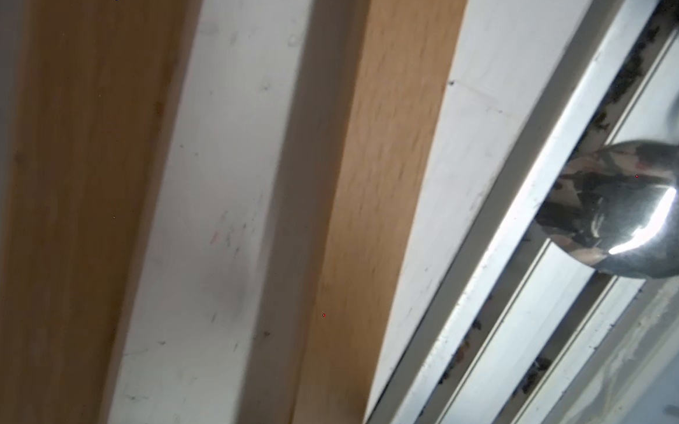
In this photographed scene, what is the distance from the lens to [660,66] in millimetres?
106

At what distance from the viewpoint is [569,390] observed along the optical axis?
14.5 centimetres

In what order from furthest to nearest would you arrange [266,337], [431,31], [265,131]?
[266,337] > [265,131] > [431,31]

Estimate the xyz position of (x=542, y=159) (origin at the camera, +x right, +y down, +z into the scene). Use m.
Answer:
(0.056, -0.013, 0.111)

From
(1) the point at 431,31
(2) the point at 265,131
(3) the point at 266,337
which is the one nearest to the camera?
(1) the point at 431,31

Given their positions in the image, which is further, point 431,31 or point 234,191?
point 234,191

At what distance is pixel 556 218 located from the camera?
0.118 m

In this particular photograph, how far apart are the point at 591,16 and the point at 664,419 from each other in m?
0.150

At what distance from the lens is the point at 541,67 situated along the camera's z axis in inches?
4.00

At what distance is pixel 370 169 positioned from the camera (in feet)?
0.252

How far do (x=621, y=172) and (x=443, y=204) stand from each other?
0.049 meters

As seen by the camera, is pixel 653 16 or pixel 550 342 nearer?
pixel 653 16

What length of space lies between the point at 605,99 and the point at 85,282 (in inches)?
5.07

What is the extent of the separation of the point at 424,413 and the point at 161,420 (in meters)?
0.092

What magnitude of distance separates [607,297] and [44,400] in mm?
157

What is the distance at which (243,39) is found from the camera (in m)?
0.089

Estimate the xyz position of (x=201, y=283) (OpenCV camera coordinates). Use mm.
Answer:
(-40, 19, 110)

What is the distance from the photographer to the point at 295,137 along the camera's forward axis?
9.9cm

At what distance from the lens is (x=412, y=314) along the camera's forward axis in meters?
0.125

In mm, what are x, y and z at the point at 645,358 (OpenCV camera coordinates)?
(109, 49, 142)

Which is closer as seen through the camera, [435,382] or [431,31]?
[431,31]

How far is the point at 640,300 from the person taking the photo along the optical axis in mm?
134

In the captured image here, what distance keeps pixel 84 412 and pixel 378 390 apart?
93 mm
